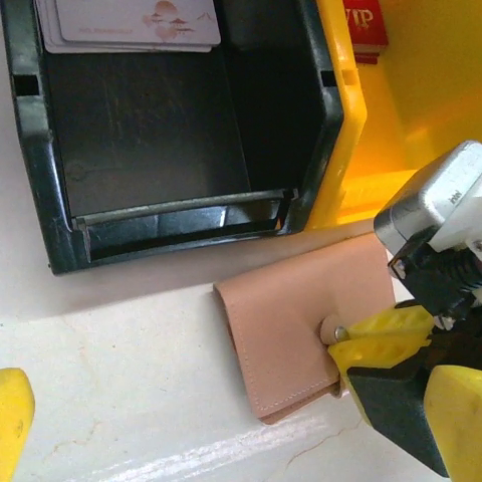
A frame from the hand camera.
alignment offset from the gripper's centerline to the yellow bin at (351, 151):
Right: 5.5 cm, up: 3.3 cm.
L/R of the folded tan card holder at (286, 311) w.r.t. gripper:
Right.
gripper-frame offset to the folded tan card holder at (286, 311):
Right: 3.3 cm, down: 5.6 cm, forward: 10.7 cm.
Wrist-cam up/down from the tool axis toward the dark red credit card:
Up.
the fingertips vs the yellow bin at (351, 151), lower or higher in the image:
Lower.
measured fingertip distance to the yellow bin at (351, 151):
12.1 cm.
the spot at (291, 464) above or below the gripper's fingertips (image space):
Below.
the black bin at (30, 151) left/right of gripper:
Left.
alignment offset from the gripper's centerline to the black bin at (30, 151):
Left: 6.0 cm, up: 4.4 cm.
